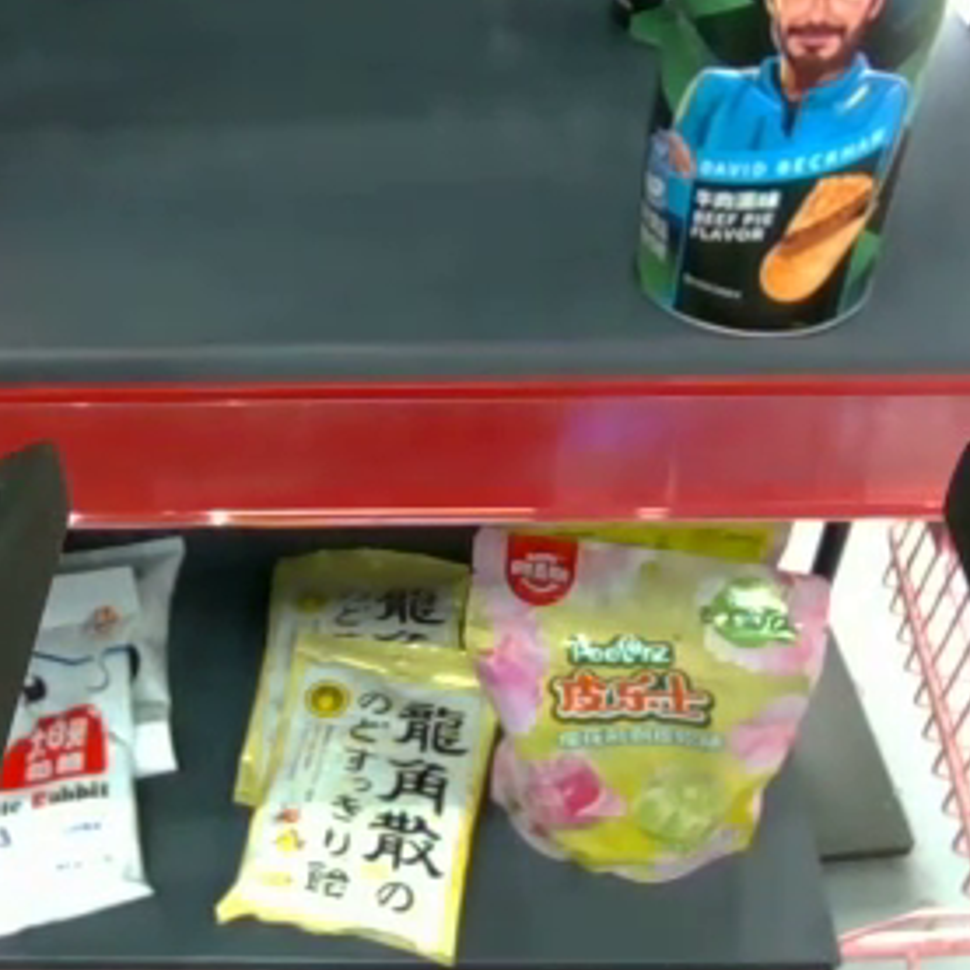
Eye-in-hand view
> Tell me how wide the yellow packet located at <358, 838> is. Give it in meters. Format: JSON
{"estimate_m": 0.120}
